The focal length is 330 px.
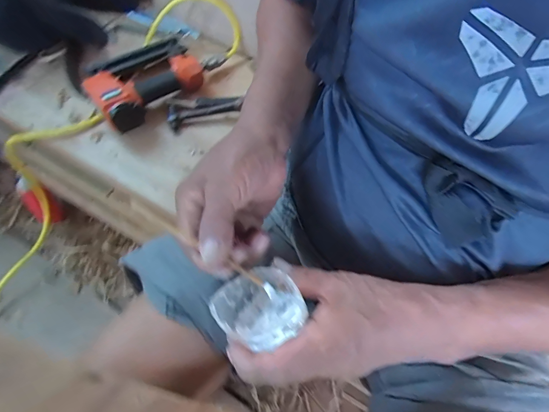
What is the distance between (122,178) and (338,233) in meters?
0.412

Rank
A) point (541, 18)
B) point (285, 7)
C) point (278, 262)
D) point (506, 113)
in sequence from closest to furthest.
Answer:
point (541, 18) → point (506, 113) → point (278, 262) → point (285, 7)

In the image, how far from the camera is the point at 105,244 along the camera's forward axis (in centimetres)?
82.2

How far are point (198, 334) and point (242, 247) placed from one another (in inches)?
4.08

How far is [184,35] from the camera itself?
70.6 cm

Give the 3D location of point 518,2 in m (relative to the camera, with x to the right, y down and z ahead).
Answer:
(0.104, -0.087, 0.142)

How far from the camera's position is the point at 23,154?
26.25 inches

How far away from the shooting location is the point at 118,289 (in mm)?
774

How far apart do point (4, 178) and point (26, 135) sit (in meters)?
0.388

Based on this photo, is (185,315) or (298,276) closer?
(298,276)

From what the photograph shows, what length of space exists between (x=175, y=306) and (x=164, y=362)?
1.75 inches

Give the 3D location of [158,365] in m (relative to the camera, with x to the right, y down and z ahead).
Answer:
(-0.094, 0.129, 0.271)

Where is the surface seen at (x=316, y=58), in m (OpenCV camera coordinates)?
(0.033, -0.114, 0.257)

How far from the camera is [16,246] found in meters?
0.821

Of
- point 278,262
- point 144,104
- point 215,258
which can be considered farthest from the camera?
point 144,104

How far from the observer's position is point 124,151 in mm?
573

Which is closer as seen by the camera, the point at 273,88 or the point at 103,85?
the point at 273,88

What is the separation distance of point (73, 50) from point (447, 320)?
2.538 feet

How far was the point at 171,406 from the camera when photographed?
0.237 m

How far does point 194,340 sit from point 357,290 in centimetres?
15.0

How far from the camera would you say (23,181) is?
29.48 inches

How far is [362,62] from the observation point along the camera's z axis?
0.727 feet

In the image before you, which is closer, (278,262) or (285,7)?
(278,262)
